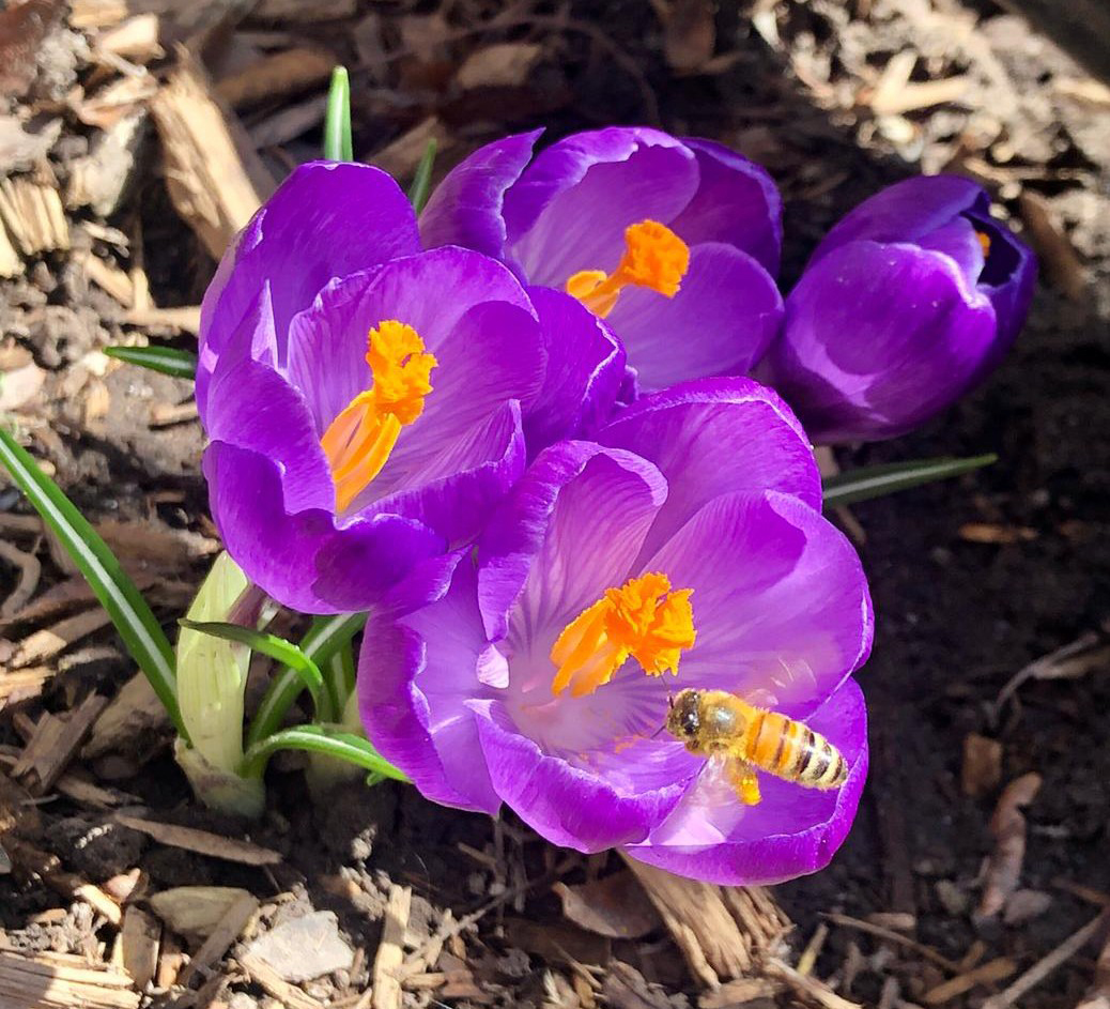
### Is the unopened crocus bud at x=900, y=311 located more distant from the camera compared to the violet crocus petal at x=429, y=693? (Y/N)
Y

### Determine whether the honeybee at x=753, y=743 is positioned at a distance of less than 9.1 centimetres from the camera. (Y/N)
N

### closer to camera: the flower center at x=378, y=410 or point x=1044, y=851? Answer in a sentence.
Between the flower center at x=378, y=410 and point x=1044, y=851, the lens is nearest to the flower center at x=378, y=410.

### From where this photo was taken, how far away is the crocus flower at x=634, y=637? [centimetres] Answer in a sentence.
The crocus flower at x=634, y=637 has a depth from the camera of 13.6 centimetres.

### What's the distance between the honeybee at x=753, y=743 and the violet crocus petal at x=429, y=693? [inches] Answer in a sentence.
The distance separating the honeybee at x=753, y=743 and the violet crocus petal at x=429, y=693 is roughly 0.9 inches.

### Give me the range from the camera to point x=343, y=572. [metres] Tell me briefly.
Point x=343, y=572 is at a depth of 0.127 metres.

